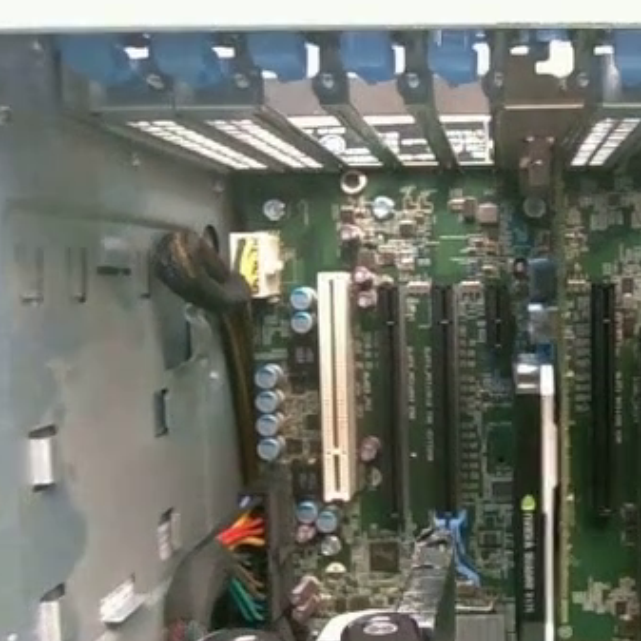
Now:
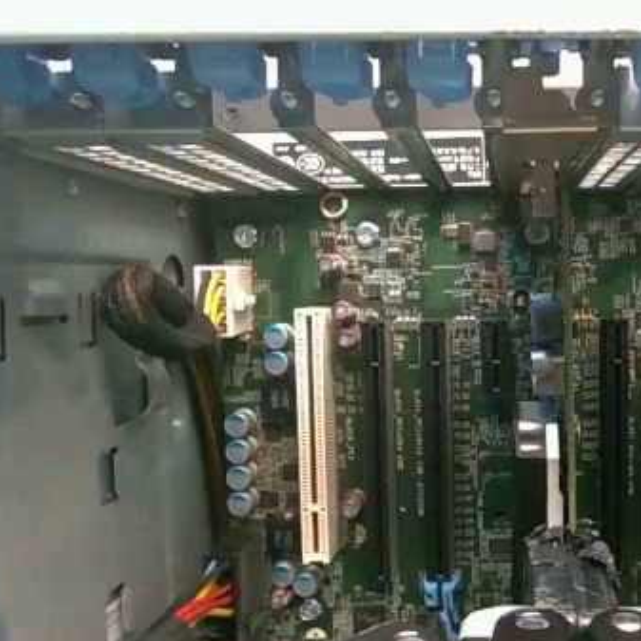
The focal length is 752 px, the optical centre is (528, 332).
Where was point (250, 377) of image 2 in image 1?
[277, 336]
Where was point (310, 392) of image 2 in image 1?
[332, 349]
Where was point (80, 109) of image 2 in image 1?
[155, 88]
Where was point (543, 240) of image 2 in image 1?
[539, 214]
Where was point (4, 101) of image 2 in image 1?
[91, 82]
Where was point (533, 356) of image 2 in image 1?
[531, 309]
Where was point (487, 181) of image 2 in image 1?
[490, 160]
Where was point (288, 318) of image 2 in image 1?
[311, 282]
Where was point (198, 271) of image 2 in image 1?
[234, 238]
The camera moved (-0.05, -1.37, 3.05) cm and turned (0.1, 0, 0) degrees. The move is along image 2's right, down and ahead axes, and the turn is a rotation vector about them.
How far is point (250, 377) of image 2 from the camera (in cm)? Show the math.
Same point in image 1: (277, 336)
Lens distortion: small
Without the rotation = (277, 336) rotated by (-0.1, 0, 0) degrees = (277, 337)
Shift in y = 337 - 377 = -40 px
Pixels from centre = 337 - 332 = 5 px
Depth = (focal length * move down - pixels from centre * move ahead) / shift = (752 * (-1.37) - 5 * 3.05) / (-40) = (-1030.24 - 15.25) / (-40) = -1045.49 / (-40) = 26.1 cm
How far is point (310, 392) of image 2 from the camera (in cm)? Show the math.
Same point in image 1: (332, 349)
Lens distortion: small
Without the rotation = (332, 349) rotated by (-0.1, 0, 0) degrees = (332, 350)
Shift in y = 350 - 392 = -42 px
Pixels from centre = 350 - 332 = 18 px
Depth = (focal length * move down - pixels from centre * move ahead) / shift = (752 * (-1.37) - 18 * 3.05) / (-42) = (-1030.24 - 54.9) / (-42) = -1085.14 / (-42) = 25.8 cm
